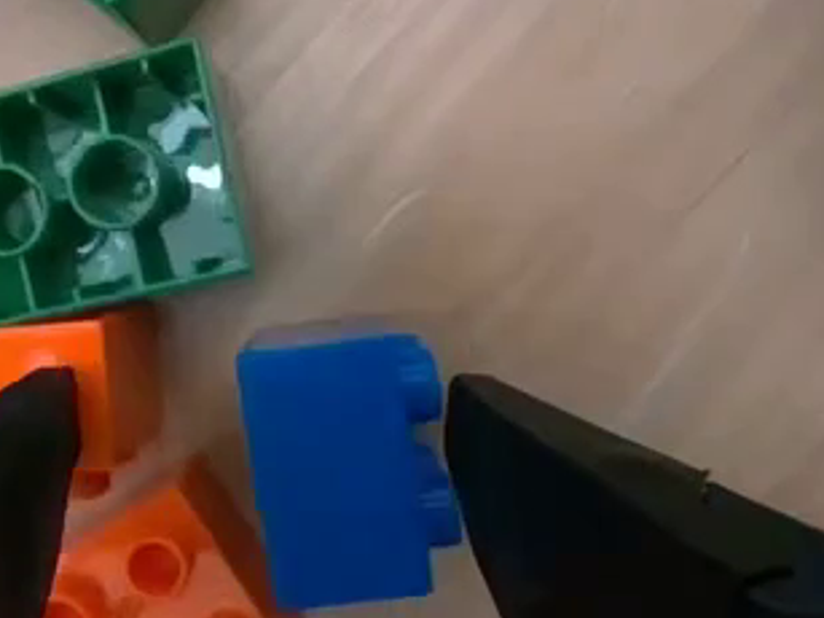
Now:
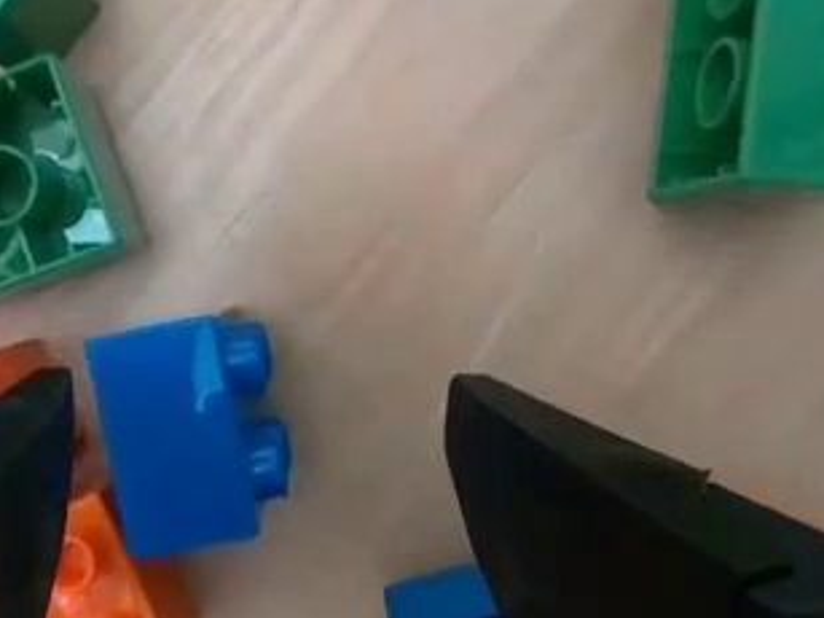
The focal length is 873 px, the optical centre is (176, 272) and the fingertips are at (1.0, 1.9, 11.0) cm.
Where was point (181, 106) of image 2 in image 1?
[325, 77]
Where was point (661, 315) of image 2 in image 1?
out of view
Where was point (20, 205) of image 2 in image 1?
[135, 207]
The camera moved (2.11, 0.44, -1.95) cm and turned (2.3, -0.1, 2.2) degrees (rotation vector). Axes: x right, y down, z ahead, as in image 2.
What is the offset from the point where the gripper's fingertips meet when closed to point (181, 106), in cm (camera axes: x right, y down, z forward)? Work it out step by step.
In image 1: (325, 77)
Lens distortion: small
Corrected for the turn = (325, 77) rotated by (-2.3, 0.1, -2.2) degrees = (318, 108)
Parallax in x = 318 − 181 = 137 px
Pixels from centre = 318 − 176 = 142 px
Depth = (focal length × move right − pixels from centre × move ahead) ÷ parallax = (873 × 2.11 − 142 × (-1.95)) ÷ 137 = (1842.03 − (-276.9)) ÷ 137 = 2118.93 ÷ 137 = 15.5 cm
Right of the camera = (x − centre x) × depth ÷ focal length = (181 − 176) × 15.5 ÷ 873 = 0.1 cm
Down from the camera = (y − centre y) × depth ÷ focal length = (106 − 272) × 15.5 ÷ 873 = -2.9 cm
Offset = (right, down, depth) − fingertips = (0.1, -2.9, 15.5) − (1.0, 1.9, 11.0) = (-0.9, -4.8, 4.5) cm
Between the fingers? no
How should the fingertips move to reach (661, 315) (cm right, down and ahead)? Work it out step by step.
In image 1: out of view, so can't triangulate
Depth ≈ 14.2 cm
Right of the camera = (x − centre x) × depth ÷ focal length = (661 − 176) × 14.2 ÷ 873 = 7.9 cm
Down from the camera = (y − centre y) × depth ÷ focal length = (315 − 272) × 14.2 ÷ 873 = 0.7 cm
Offset = (right, down, depth) − fingertips = (7.9, 0.7, 14.2) − (1.0, 1.9, 11.0) = (6.9, -1.2, 3.2) cm
Between the fingers? no
